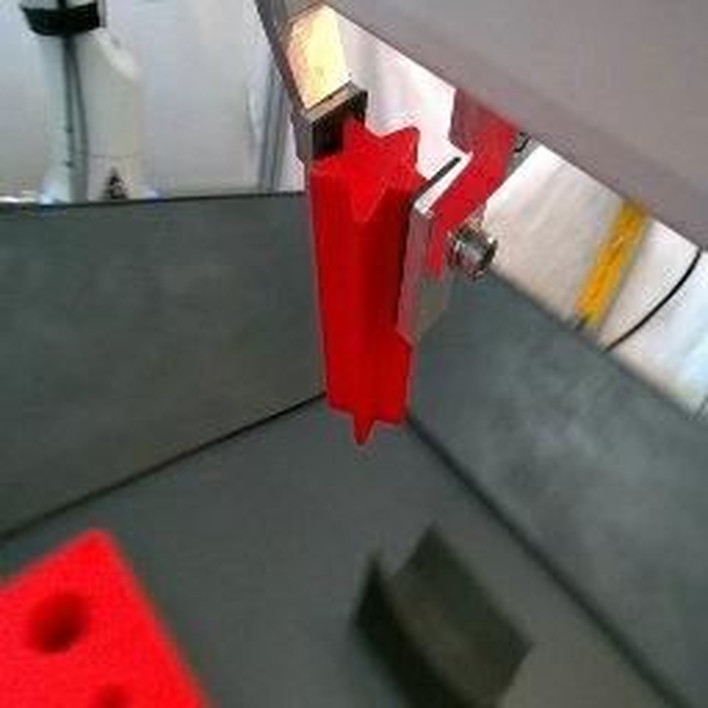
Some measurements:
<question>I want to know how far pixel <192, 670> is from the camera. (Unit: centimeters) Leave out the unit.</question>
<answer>33.4</answer>
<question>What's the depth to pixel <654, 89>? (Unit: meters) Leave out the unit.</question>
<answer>0.059</answer>
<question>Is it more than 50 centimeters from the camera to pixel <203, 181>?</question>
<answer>Yes</answer>
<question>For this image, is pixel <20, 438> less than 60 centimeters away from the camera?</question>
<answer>Yes</answer>
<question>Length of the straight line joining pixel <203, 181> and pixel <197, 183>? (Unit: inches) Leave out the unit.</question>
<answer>0.6</answer>
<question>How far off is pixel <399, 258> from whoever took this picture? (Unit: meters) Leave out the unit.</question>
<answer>0.125</answer>
